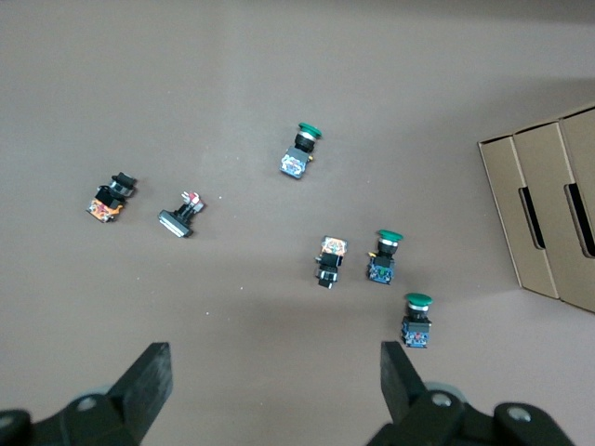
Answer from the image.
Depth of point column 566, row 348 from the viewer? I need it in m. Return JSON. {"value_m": 0.574}
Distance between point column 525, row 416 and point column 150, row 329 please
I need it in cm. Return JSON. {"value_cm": 57.1}
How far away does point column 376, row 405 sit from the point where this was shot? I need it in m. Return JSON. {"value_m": 0.578}
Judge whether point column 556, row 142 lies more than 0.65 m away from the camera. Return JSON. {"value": false}
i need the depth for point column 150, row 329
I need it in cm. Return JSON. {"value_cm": 56.8}
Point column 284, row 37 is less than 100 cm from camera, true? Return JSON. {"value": true}
